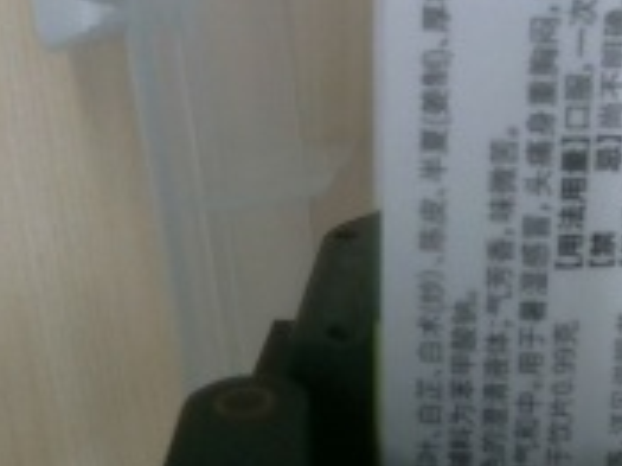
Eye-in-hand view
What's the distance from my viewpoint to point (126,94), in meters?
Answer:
It's 0.22m away.
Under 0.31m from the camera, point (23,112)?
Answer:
Yes
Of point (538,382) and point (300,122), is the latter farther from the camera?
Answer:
Yes
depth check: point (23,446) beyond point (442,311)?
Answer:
Yes
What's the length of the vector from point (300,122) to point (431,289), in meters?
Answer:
Estimated: 0.15m.
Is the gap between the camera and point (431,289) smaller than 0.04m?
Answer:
No
